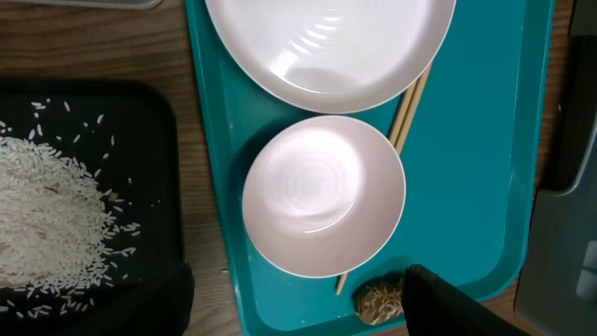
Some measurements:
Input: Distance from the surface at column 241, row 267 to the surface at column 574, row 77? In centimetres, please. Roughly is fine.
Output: 37 centimetres
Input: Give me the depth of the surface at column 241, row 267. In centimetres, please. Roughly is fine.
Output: 25 centimetres
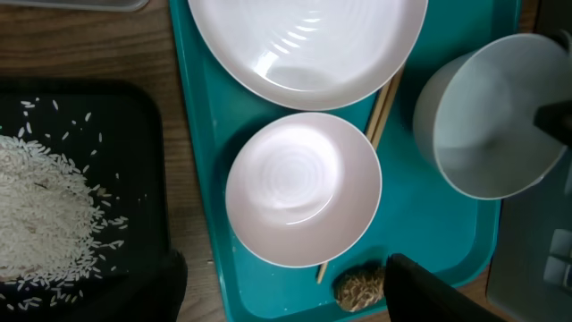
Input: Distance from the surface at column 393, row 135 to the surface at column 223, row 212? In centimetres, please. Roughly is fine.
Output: 17 centimetres
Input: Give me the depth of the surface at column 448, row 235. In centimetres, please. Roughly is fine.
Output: 32 centimetres
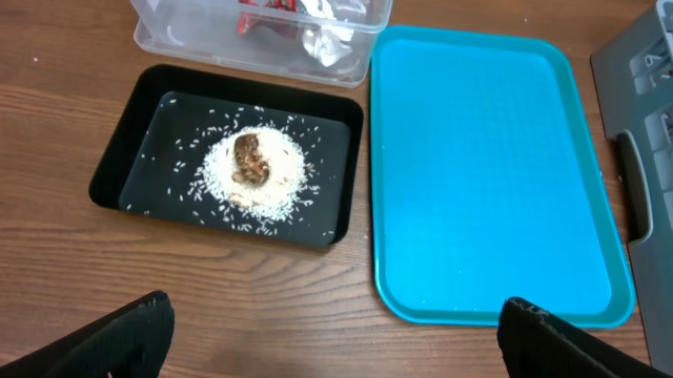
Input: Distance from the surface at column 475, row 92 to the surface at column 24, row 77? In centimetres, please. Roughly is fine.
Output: 59 centimetres
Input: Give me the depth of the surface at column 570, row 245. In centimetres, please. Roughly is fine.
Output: 42 centimetres
